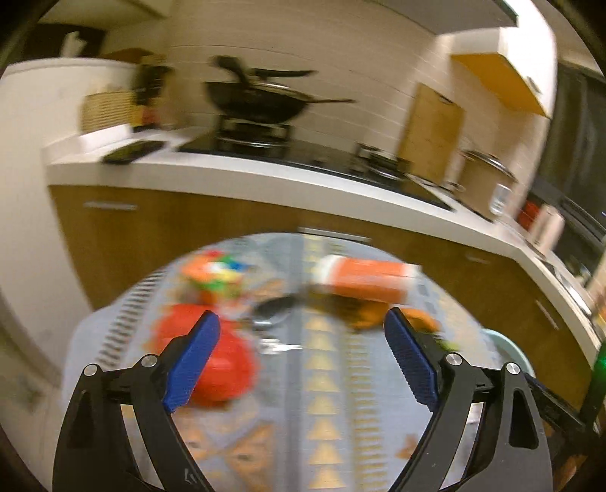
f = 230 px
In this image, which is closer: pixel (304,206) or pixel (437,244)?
pixel (304,206)
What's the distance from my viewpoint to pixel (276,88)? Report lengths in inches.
17
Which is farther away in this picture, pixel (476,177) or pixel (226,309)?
pixel (476,177)
